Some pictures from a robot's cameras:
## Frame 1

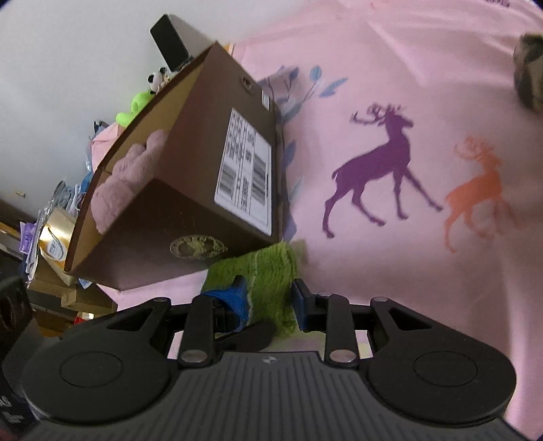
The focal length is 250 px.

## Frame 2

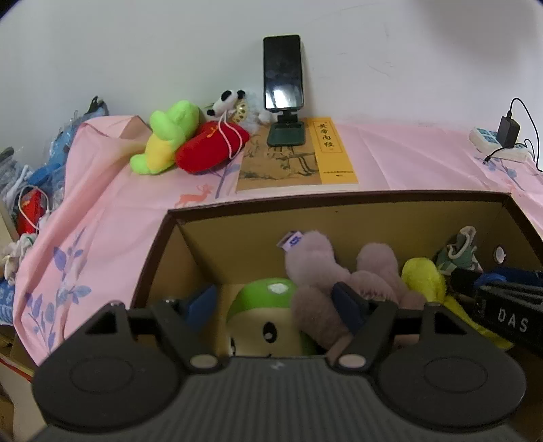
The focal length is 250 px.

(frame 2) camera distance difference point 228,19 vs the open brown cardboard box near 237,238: 16.1 cm.
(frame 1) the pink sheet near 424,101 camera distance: 16.0 cm.
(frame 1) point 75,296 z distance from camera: 92.9 cm.
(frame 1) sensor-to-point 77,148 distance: 83.3 cm.
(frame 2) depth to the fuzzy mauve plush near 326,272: 15.9 cm.
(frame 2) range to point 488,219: 19.0 cm.
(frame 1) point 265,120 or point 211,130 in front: Point 211,130.
